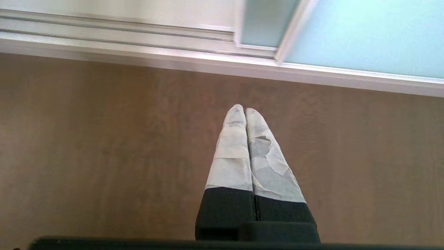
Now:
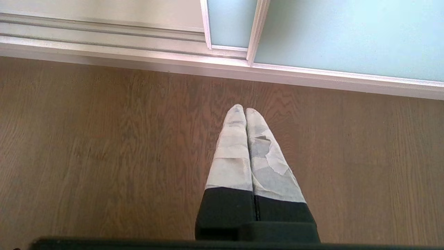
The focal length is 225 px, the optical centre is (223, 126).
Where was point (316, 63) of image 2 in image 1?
[347, 63]
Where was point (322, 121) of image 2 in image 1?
[348, 120]
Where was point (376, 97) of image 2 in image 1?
[402, 96]
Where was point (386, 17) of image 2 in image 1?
[431, 16]
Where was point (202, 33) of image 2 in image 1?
[231, 32]
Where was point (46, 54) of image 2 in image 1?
[72, 53]
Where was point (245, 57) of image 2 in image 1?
[273, 57]
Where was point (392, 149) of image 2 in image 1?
[419, 149]
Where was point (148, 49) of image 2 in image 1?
[176, 48]
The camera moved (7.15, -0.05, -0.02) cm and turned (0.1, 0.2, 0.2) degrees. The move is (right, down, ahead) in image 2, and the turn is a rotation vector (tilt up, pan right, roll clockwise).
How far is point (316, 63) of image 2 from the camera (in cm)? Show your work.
In image 1: (347, 63)
Lens distortion: small
Without the rotation = (347, 63) rotated by (-0.1, -0.2, -0.2) degrees = (346, 63)
Parallax in x = 346 - 316 = 30 px
Pixels from centre = 346 - 223 = 123 px
Depth = (focal length * move right - pixels from centre * move ahead) / parallax = (225 * 7.15 - 123 * (-0.02)) / 30 = (1608.75 - (-2.46)) / 30 = 1611.21 / 30 = 53.7 cm
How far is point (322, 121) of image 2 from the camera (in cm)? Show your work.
In image 1: (348, 120)
Lens distortion: small
Without the rotation = (348, 120) rotated by (-0.1, -0.2, -0.2) degrees = (347, 120)
Parallax in x = 347 - 322 = 25 px
Pixels from centre = 347 - 223 = 124 px
Depth = (focal length * move right - pixels from centre * move ahead) / parallax = (225 * 7.15 - 124 * (-0.02)) / 25 = (1608.75 - (-2.48)) / 25 = 1611.23 / 25 = 64.4 cm
